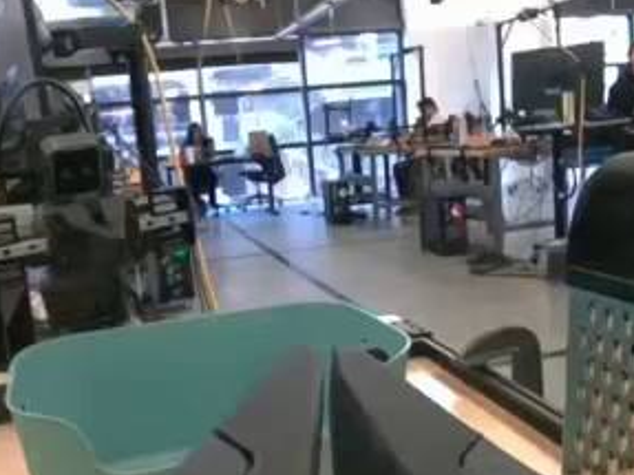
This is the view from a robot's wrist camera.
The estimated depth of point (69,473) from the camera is 0.4 m.
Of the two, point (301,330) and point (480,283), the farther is point (480,283).
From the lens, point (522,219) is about 5.0 m away.
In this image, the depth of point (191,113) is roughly 5.8 m.
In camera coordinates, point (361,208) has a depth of 6.0 m.
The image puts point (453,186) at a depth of 5.1 m.
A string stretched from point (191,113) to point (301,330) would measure 5.4 m.
